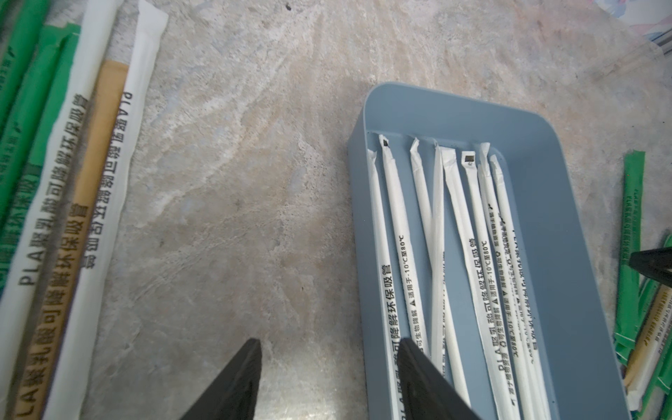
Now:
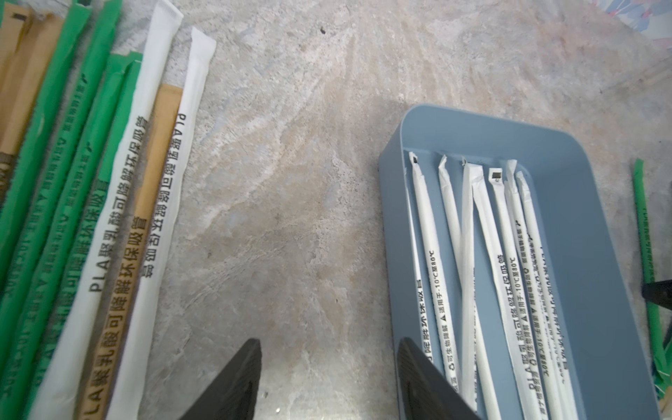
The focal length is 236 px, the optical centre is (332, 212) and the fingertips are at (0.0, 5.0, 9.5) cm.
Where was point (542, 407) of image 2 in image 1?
[511, 388]
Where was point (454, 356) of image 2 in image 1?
[423, 340]
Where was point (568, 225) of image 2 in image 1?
[539, 208]
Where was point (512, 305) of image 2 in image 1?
[483, 288]
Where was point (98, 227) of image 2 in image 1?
[30, 215]
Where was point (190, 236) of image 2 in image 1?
[139, 224]
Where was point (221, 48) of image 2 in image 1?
[174, 22]
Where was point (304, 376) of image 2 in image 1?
[267, 367]
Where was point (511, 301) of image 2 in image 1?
[482, 284]
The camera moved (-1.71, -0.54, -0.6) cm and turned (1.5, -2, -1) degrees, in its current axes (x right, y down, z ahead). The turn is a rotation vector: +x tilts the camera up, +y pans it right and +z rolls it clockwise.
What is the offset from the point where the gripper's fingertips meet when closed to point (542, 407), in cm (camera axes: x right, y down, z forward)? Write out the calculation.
Same point in image 1: (511, 388)
Lens distortion: small
Corrected for the turn = (511, 388) rotated by (-1.5, 2, 1) degrees = (525, 406)
Shift in x = 525 − 542 = -17 px
Pixels from centre = 525 − 332 = 193 px
Depth = (focal length × move right − pixels from centre × move ahead) ÷ shift = (236 × (-1.71) − 193 × (-0.6)) ÷ (-17) = (-403.56 − (-115.8)) ÷ (-17) = -287.76 ÷ (-17) = 16.9 cm
Right of the camera ≈ 15.1 cm
Down from the camera ≈ 13.1 cm
Offset = (right, down, depth) − fingertips = (15.1, 13.1, 16.9) − (0.0, 5.0, 9.5) = (15.1, 8.1, 7.4) cm
Is that point where the fingertips would close? no
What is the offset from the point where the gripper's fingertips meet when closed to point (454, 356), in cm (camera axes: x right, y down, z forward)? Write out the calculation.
Same point in image 1: (423, 340)
Lens distortion: small
Corrected for the turn = (423, 340) rotated by (-1.5, 2, 1) degrees = (432, 352)
Shift in x = 432 − 454 = -22 px
Pixels from centre = 432 − 332 = 100 px
Depth = (focal length × move right − pixels from centre × move ahead) ÷ shift = (236 × (-1.71) − 100 × (-0.6)) ÷ (-22) = (-403.56 − (-60)) ÷ (-22) = -343.56 ÷ (-22) = 15.6 cm
Right of the camera ≈ 8.1 cm
Down from the camera ≈ 8.9 cm
Offset = (right, down, depth) − fingertips = (8.1, 8.9, 15.6) − (0.0, 5.0, 9.5) = (8.1, 3.9, 6.1) cm
Is that point where the fingertips would close? no
